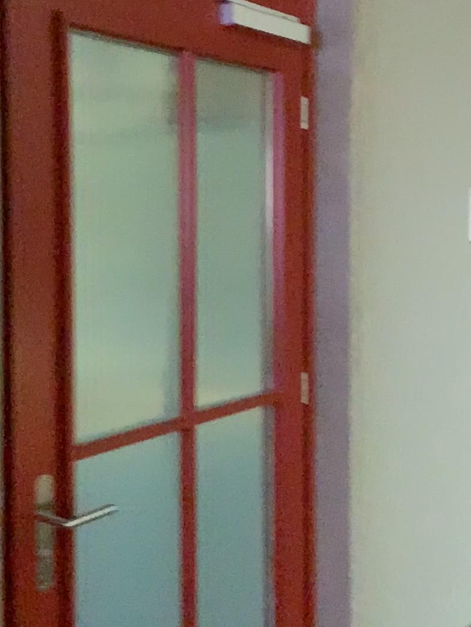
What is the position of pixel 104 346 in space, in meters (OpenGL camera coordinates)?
(-0.29, -0.07, -2.10)

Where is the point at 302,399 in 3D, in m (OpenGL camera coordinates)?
(0.19, -0.25, -2.71)

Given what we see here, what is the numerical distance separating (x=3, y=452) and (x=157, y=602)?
0.70 metres

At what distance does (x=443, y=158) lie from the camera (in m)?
3.22

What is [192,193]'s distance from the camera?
7.20 ft

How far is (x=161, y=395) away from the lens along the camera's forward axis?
218 cm

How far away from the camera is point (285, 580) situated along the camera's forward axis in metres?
2.81

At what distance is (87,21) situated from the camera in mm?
1887

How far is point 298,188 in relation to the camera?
8.74 ft

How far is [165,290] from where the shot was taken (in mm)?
2171

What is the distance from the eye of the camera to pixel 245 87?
2.71m

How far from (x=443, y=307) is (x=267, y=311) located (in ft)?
2.66

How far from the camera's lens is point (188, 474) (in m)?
2.25

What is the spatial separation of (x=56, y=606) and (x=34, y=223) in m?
0.77

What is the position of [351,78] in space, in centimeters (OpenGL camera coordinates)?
(33, 67, -264)
